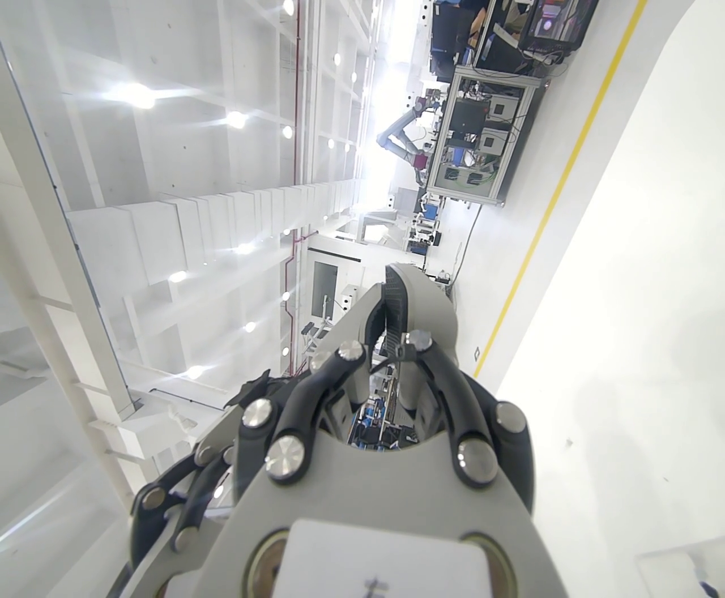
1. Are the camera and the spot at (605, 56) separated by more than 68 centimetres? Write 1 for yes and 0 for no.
1
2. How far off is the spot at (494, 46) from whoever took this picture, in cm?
Depth: 237 centimetres.
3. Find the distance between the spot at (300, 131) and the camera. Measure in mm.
The spot at (300, 131) sits about 7059 millimetres away.
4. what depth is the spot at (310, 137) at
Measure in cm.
716 centimetres, roughly.
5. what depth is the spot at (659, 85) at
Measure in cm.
I'd say 28 centimetres.
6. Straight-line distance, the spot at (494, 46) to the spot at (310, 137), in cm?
Approximately 603 centimetres.
